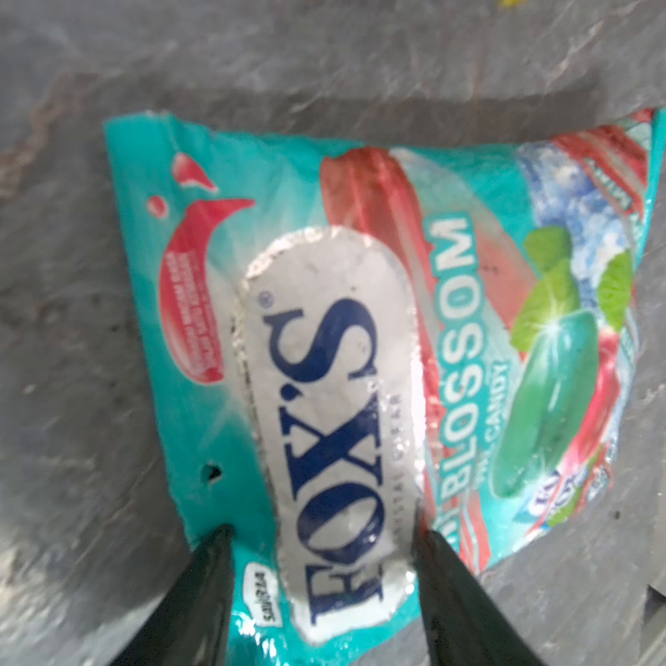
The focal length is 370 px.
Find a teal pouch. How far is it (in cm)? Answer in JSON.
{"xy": [393, 288], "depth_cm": 6.9}
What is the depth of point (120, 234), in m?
0.072
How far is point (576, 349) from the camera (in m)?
0.096
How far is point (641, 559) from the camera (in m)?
0.244
